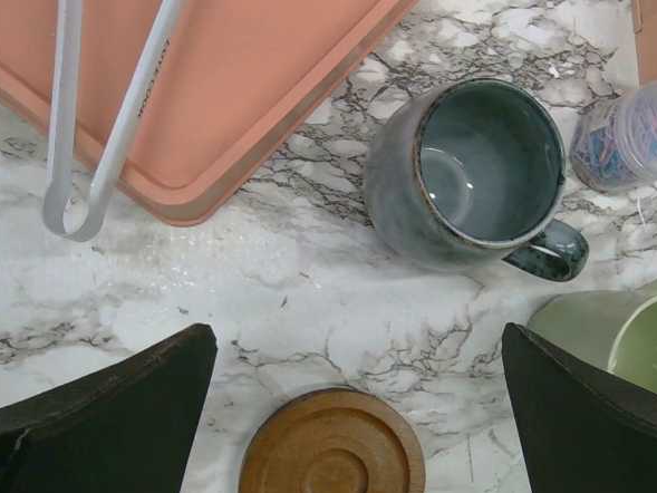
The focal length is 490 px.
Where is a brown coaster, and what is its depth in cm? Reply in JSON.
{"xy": [335, 462], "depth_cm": 28.2}
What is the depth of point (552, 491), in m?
0.108
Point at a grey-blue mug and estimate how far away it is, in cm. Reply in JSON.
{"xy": [463, 175], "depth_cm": 30.4}
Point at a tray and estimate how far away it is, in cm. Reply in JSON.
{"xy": [259, 56], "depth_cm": 26.3}
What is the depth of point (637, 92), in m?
0.287
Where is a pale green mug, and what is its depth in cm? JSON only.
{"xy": [649, 334], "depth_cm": 30.4}
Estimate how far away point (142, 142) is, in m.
0.246
